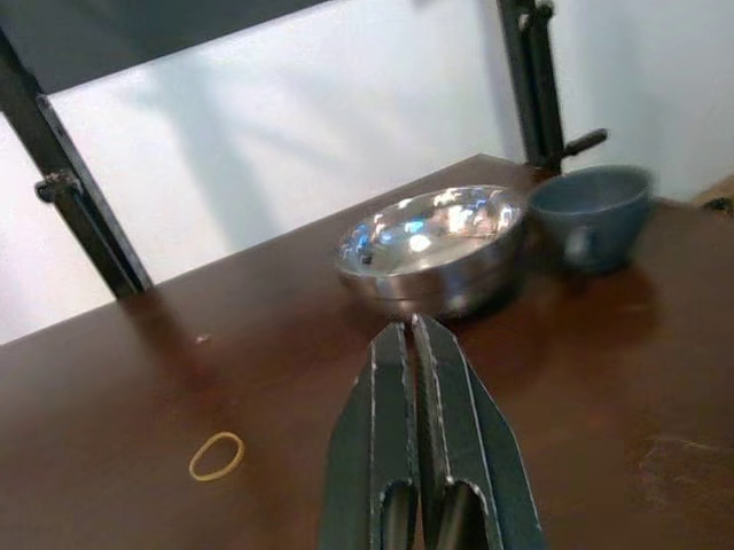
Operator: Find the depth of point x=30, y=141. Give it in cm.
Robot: Estimated at 77.3 centimetres.
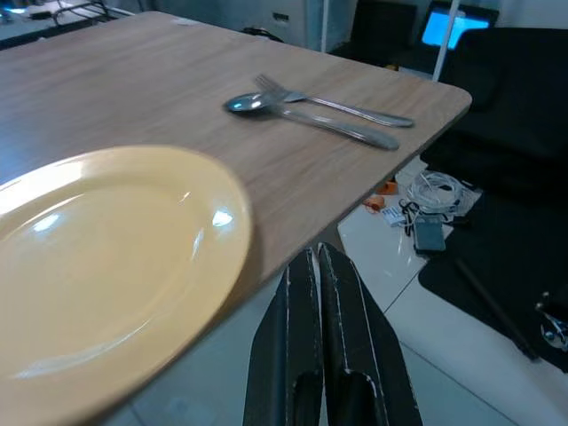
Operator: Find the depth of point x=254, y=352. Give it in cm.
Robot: Estimated at 7.5 centimetres.
